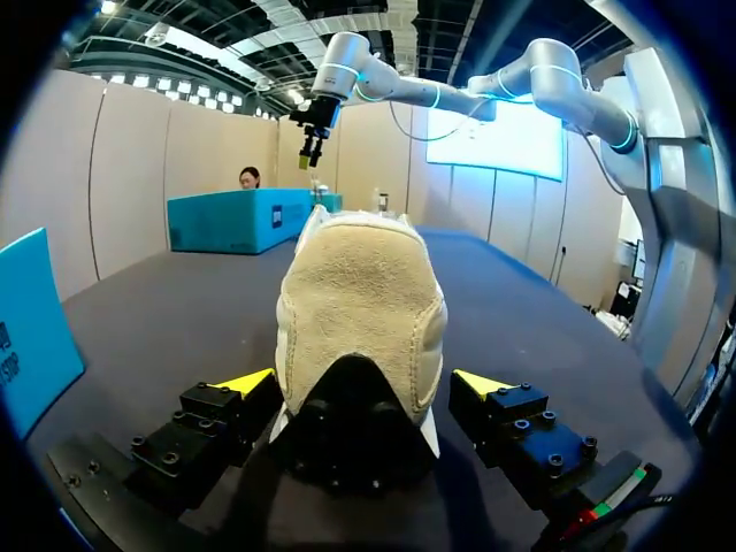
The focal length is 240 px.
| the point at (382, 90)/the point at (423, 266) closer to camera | the point at (423, 266) |
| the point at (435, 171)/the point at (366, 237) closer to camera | the point at (366, 237) |
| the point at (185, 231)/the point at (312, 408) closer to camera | the point at (312, 408) |
